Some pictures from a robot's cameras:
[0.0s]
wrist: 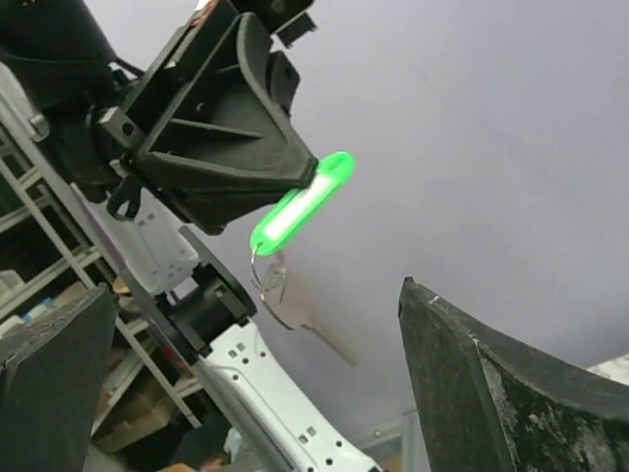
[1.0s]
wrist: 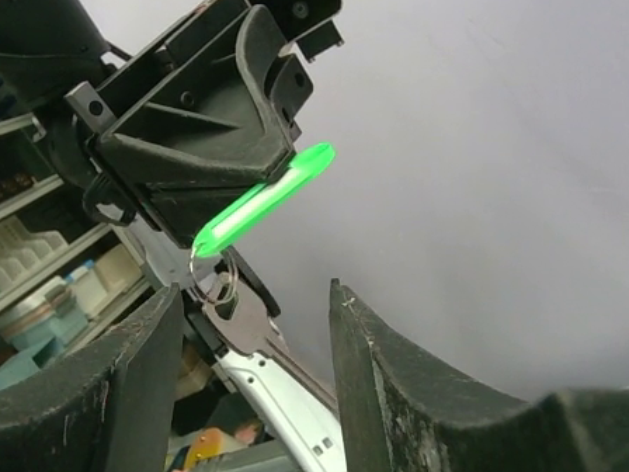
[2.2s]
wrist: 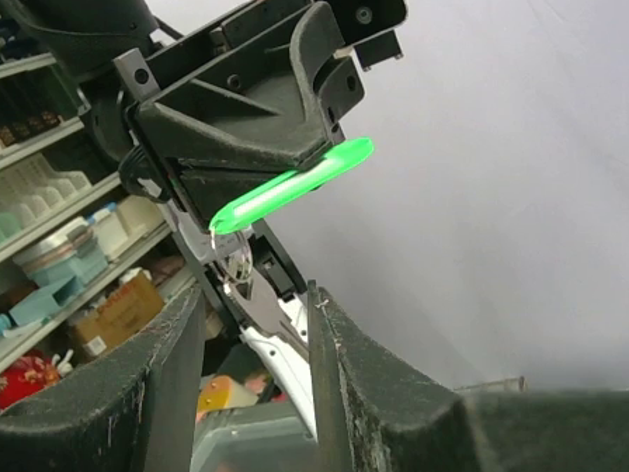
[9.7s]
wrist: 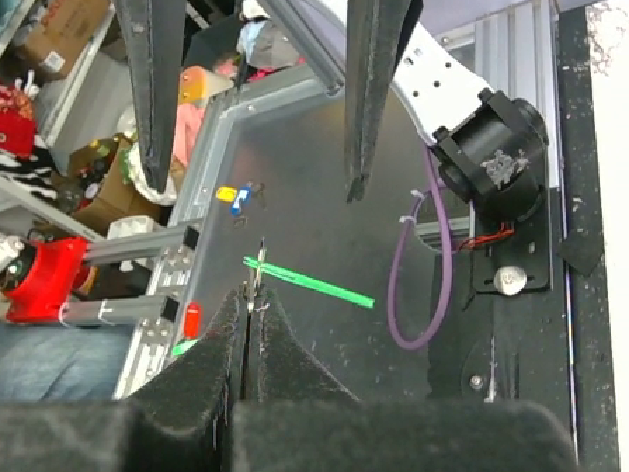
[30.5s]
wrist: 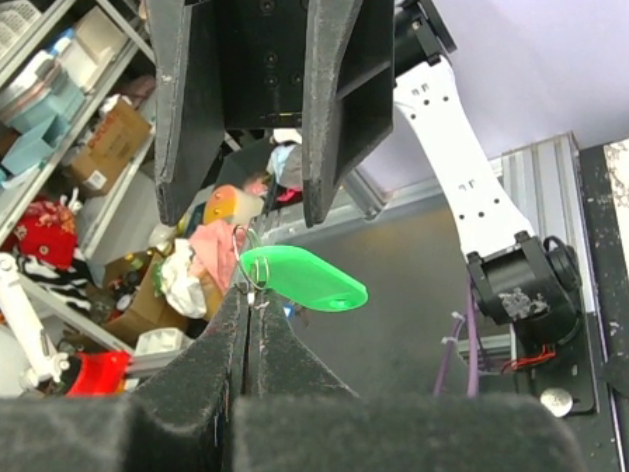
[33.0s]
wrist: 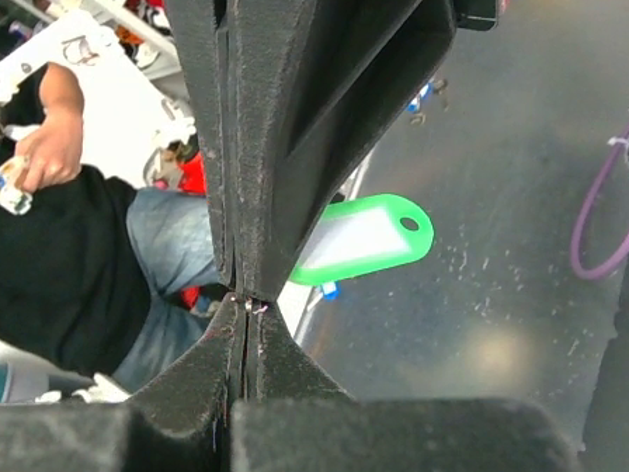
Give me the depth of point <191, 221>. about 99.8 cm
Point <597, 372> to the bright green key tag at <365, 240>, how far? about 44.8 cm
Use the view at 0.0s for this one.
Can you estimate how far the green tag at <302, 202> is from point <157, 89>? about 11.1 cm
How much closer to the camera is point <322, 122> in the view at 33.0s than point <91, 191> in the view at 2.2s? 233.6 cm
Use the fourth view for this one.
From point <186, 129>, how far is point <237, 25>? about 70.3 cm
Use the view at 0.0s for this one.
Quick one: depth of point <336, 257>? about 73.4 cm
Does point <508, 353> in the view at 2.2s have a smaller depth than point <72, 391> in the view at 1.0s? no
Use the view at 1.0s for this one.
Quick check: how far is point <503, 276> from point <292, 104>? about 46.8 cm
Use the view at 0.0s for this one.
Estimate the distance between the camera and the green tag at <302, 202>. about 19.7 cm
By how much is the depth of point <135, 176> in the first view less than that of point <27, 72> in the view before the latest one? 172.2 cm
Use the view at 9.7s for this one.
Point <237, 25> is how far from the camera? about 246.2 cm
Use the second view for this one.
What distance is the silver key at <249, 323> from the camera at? about 51.7 cm
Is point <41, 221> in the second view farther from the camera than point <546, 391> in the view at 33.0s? yes
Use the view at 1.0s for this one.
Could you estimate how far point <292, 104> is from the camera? about 24.9 cm
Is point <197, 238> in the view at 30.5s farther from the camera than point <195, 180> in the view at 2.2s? yes
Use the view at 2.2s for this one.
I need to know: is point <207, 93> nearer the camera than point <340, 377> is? no
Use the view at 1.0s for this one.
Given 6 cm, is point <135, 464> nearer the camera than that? no
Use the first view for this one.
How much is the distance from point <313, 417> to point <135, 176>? about 33.8 cm
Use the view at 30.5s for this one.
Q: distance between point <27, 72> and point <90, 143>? about 34.7 cm
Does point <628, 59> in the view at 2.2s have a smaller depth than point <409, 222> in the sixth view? no
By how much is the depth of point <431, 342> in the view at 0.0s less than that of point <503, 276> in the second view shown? 52.0 cm
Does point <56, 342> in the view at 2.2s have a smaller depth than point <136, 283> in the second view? yes
